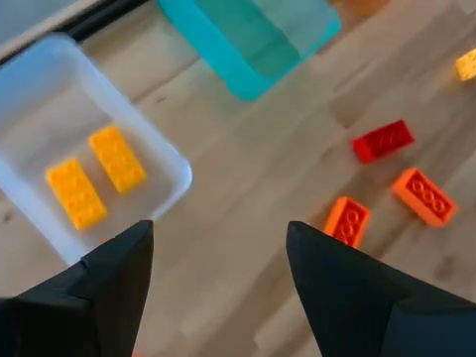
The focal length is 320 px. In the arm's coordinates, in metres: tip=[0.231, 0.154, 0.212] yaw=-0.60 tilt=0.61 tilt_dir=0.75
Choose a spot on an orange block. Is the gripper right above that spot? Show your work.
Orange block: pixel (419, 193)
Spot straight below the gripper: (173, 253)
Error right in the image: about 0.285 m
Error up in the image: about 0.067 m
Image right, in the arm's axes = (cos(yaw), sin(yaw)) = (cos(-0.60), sin(-0.60)) = (0.825, -0.565)
Image up, in the arm's axes = (-sin(yaw), cos(yaw)) = (0.565, 0.825)
Move = error right * image right + error up * image up = 0.285 * (0.825, -0.565) + 0.067 * (0.565, 0.825) = (0.273, -0.106) m
Target = tip + move = (0.231, 0.154) + (0.273, -0.106) = (0.504, 0.048) m
Distance to move = sqrt(0.273^2 + (-0.106)^2) = 0.293 m
Lined up (within 0.02 m)? 0.293 >= 0.02, so no
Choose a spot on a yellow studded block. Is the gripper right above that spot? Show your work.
Yellow studded block: pixel (67, 178)
Spot straight below the gripper: (173, 253)
Error right in the image: about -0.104 m
Error up in the image: about 0.068 m
Image right, in the arm's axes = (cos(yaw), sin(yaw)) = (cos(-0.60), sin(-0.60)) = (0.825, -0.565)
Image up, in the arm's axes = (-sin(yaw), cos(yaw)) = (0.565, 0.825)
Move = error right * image right + error up * image up = -0.104 * (0.825, -0.565) + 0.068 * (0.565, 0.825) = (-0.047, 0.115) m
Target = tip + move = (0.231, 0.154) + (-0.047, 0.115) = (0.184, 0.269) m
Distance to move = sqrt((-0.047)^2 + 0.115^2) = 0.124 m
Lined up (within 0.02 m)? 0.124 >= 0.02, so no
